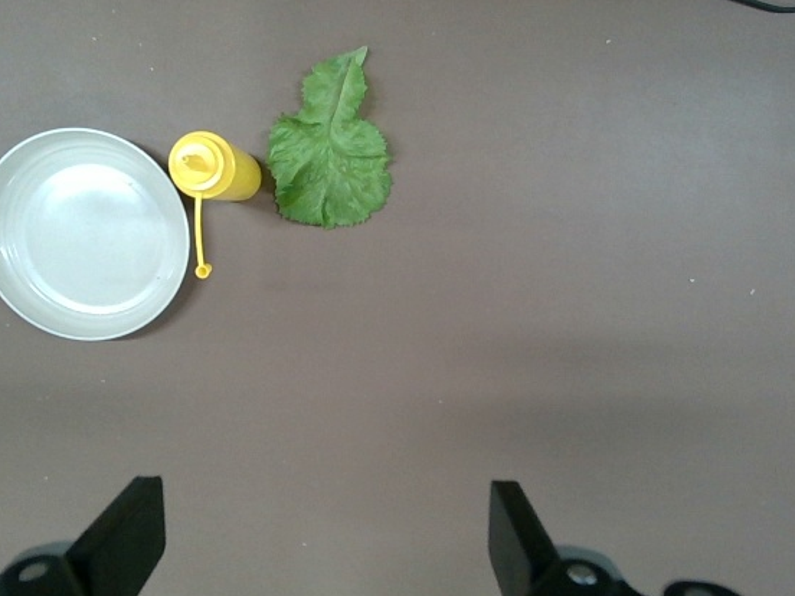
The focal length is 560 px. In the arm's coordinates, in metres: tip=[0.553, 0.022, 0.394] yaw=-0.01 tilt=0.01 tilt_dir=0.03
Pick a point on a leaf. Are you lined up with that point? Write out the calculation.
Leaf: at (327, 154)
Spot straight below the gripper: (348, 304)
Gap right in the image ≈ -0.016 m
Gap up in the image ≈ 0.145 m
Image right, in the arm's axes = (cos(yaw), sin(yaw)) = (cos(-0.01), sin(-0.01)) = (1.000, -0.010)
Image up, in the arm's axes = (-sin(yaw), cos(yaw)) = (0.010, 1.000)
Move = gap right × image right + gap up × image up = -0.016 × (1.000, -0.010) + 0.145 × (0.010, 1.000) = (-0.015, 0.145) m
Target = tip + move = (0.553, 0.022) + (-0.015, 0.145) = (0.538, 0.167) m
Length of the move = √((-0.015)² + 0.145²) = 0.146 m
Lined up (within 0.02 m)? 0.146 ≥ 0.02, so no
